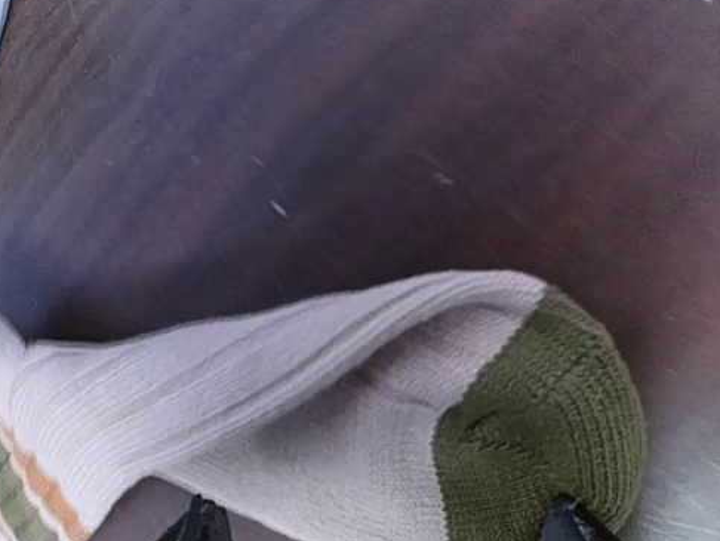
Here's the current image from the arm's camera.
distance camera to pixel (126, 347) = 12 cm
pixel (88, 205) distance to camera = 14 cm
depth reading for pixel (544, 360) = 9 cm
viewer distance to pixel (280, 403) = 10 cm
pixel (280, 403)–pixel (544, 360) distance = 5 cm
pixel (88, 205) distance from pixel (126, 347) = 5 cm
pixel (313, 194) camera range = 11 cm
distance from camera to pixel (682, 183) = 8 cm
